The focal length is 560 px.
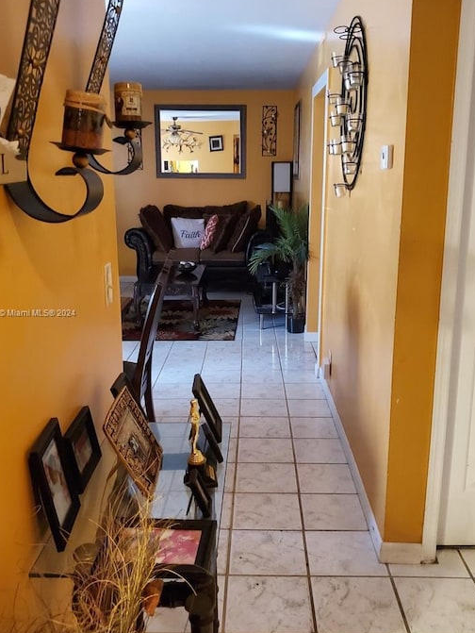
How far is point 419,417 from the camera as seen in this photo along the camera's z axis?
204cm

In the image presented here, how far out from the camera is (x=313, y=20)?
12.0 ft

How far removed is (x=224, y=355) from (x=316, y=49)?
2549 millimetres

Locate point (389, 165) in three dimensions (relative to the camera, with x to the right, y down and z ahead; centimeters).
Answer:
(56, -55, 204)

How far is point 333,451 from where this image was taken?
2.95 metres

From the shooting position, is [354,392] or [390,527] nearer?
[390,527]

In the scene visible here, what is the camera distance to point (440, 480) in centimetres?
209

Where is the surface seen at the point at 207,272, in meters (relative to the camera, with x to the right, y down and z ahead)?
(-0.34, -0.52, 6.53)

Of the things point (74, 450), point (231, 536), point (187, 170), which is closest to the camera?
point (74, 450)

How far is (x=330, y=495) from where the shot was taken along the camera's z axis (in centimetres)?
255

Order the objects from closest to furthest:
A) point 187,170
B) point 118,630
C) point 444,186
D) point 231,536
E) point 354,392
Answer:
point 118,630, point 444,186, point 231,536, point 354,392, point 187,170

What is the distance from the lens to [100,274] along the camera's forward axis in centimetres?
183

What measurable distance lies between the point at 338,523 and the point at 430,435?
60 centimetres

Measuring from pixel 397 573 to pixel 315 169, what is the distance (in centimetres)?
319

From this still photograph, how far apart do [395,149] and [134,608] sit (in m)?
1.65

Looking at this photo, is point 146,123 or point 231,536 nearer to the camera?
point 146,123

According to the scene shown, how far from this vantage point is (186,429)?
77.6 inches

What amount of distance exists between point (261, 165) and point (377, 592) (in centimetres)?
604

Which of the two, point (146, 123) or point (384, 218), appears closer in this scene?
point (146, 123)

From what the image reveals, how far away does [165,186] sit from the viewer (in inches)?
290

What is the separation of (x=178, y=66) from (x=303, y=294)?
254 centimetres

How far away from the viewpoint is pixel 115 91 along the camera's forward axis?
157cm

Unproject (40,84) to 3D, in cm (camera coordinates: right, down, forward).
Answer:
(-38, -45, 109)
